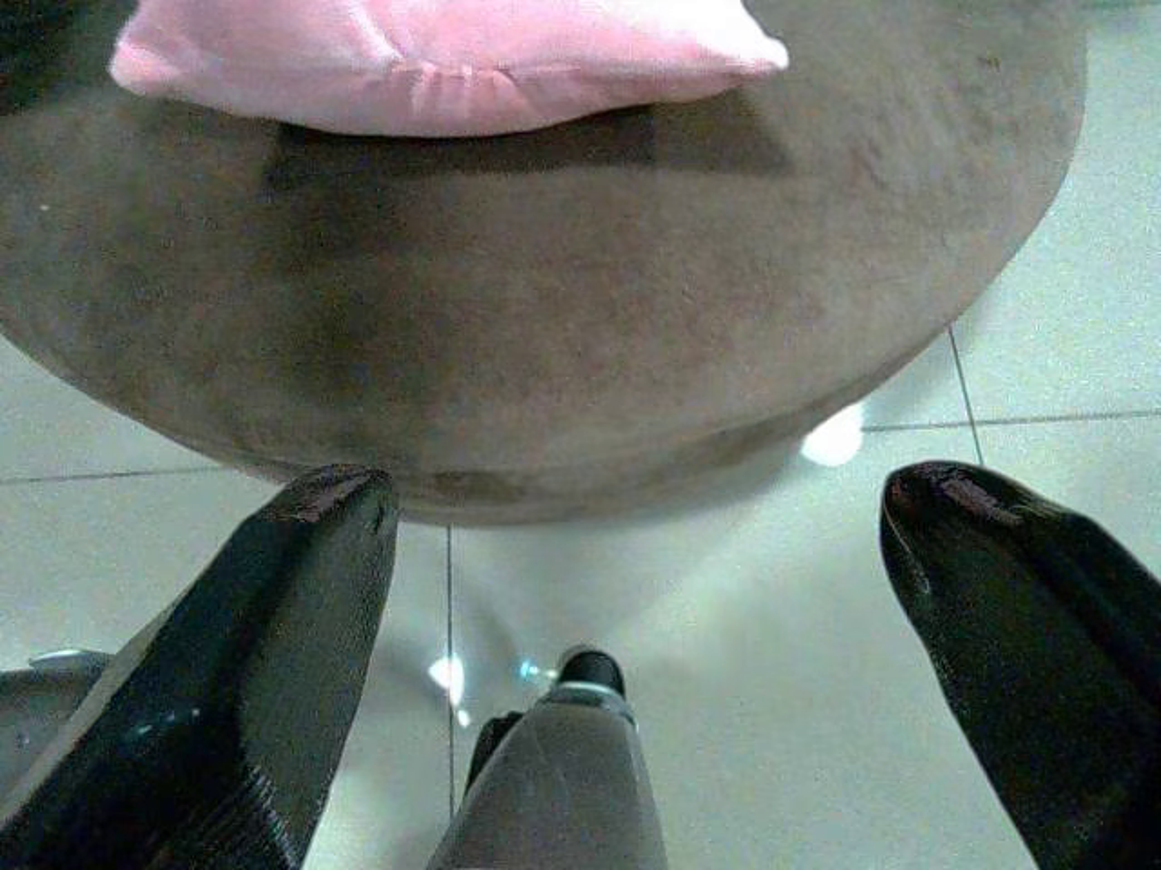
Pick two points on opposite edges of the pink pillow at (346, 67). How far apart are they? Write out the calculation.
Actual size ≈ 27.7 cm
Edges: (111, 67), (784, 67)
Size in the image = 784 − 111 = 673 px
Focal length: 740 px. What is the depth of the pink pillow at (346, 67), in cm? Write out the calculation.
Distance from the camera = focal length × actual size / size in the image = 740 × 27.7 / 673 = 30.5 cm
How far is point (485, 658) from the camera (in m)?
0.716
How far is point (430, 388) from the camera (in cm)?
40.4
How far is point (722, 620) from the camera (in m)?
0.722
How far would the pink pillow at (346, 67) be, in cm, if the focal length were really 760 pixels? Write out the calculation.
Distance from the camera = focal length × actual size / size in the image = 760 × 27.7 / 673 = 31.3 cm
